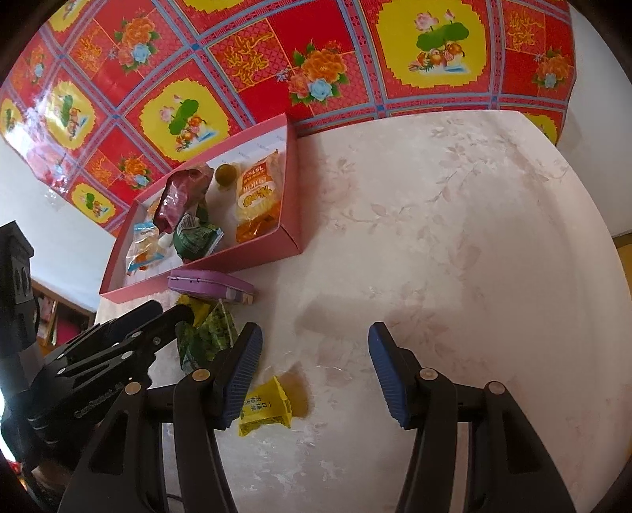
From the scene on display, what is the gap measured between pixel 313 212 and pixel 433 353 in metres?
0.133

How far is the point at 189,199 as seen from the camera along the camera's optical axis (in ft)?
0.617

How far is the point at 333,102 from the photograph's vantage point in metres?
0.217

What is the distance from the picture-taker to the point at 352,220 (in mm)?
172

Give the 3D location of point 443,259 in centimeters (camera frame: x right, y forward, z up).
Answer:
(7.8, 13.4, 0.3)

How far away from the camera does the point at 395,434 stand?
9.9 cm

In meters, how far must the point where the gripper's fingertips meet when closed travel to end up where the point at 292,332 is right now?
0.025

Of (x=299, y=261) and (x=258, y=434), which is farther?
(x=299, y=261)

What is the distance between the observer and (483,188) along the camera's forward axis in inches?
5.61

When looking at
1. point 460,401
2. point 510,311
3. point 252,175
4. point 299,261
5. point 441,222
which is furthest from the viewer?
point 252,175

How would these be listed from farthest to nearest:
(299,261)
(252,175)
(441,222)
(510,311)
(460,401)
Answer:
(252,175), (299,261), (441,222), (510,311), (460,401)

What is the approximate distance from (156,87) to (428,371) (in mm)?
335

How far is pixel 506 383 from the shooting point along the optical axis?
0.289 ft

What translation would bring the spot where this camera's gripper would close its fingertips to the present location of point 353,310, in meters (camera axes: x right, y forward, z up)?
(0.021, 0.011, 0.009)

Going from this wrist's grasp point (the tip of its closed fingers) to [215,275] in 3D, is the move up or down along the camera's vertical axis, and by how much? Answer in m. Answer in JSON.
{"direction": "up", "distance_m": 0.030}

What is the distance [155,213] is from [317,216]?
150 mm

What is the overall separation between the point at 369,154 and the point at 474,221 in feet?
0.366

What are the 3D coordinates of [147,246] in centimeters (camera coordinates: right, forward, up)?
(-19.1, 22.4, 2.1)

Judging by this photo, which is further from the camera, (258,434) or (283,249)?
(283,249)

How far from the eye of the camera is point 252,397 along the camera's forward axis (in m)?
0.119

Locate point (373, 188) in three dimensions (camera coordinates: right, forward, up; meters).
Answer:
(0.044, 0.179, 0.059)

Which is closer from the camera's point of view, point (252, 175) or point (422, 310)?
point (422, 310)

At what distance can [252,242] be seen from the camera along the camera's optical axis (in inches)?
5.98

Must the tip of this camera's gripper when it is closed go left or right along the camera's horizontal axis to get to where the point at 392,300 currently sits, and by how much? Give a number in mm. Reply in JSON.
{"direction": "right", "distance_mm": 42}

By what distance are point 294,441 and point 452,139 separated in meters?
0.263

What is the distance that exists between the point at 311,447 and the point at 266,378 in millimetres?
52

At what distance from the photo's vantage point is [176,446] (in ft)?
0.135
